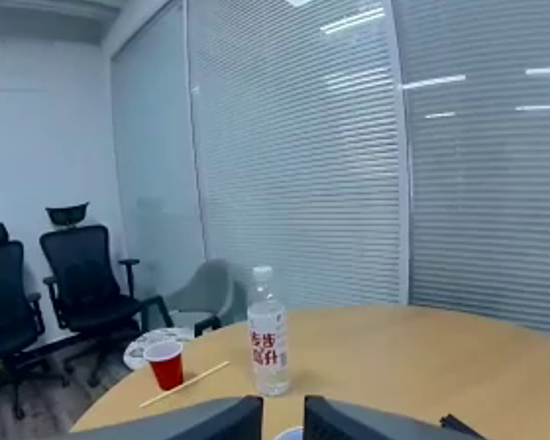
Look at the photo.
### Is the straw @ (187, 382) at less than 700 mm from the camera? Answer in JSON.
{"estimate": true}

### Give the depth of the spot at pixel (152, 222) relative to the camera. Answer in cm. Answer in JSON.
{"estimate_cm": 207.8}

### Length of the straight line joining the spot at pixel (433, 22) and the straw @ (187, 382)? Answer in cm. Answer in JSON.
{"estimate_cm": 119.7}

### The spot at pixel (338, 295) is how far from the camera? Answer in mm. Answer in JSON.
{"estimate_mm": 1143}

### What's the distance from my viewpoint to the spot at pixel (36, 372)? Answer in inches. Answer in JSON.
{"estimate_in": 67.3}

